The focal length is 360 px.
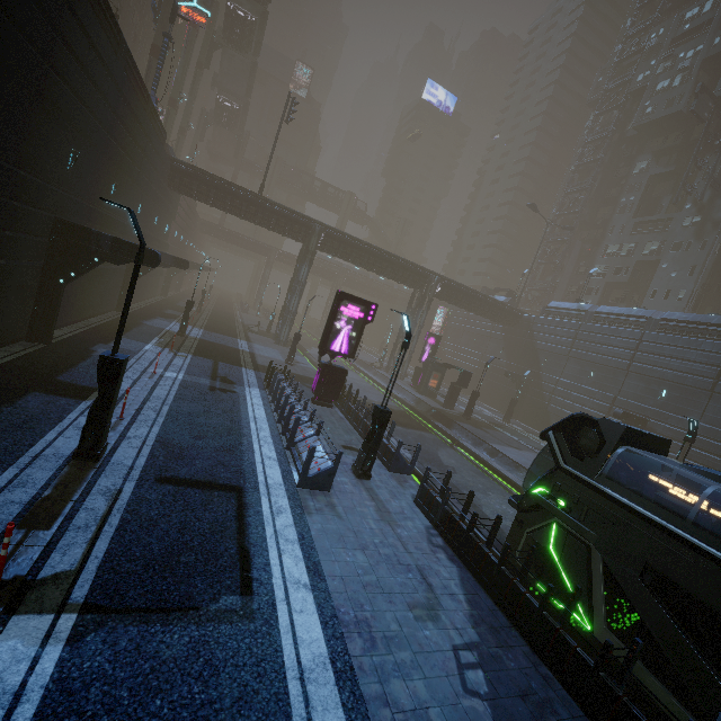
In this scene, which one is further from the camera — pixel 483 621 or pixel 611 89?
pixel 611 89

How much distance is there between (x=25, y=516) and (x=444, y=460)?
1844 cm

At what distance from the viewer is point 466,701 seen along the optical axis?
18.4 feet

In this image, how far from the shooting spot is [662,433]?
27.8 meters

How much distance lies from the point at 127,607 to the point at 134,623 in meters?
0.30

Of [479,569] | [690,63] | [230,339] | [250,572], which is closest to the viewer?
[250,572]

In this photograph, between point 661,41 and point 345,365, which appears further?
point 661,41

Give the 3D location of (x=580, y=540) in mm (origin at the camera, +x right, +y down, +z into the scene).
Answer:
(5212, 4252, 8531)

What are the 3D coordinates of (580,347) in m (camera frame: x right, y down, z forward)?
(21.88, -1.29, 35.81)

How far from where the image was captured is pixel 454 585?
27.2ft

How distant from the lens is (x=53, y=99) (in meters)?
11.4

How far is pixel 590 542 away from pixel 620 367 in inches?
1186

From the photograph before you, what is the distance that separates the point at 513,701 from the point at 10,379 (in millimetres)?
14632

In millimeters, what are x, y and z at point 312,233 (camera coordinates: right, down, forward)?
(-4499, -11909, 33875)

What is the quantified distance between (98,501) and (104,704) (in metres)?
3.91

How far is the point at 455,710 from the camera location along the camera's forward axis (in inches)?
213

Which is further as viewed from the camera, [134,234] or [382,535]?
[134,234]

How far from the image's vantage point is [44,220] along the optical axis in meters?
12.9

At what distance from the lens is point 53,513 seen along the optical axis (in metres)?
6.43

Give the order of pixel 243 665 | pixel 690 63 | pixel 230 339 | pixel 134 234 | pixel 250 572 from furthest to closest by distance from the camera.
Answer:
pixel 690 63 → pixel 230 339 → pixel 134 234 → pixel 250 572 → pixel 243 665

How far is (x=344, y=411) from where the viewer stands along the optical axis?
62.1 feet

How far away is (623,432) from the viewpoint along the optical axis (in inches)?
329

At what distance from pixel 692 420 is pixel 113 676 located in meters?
21.6
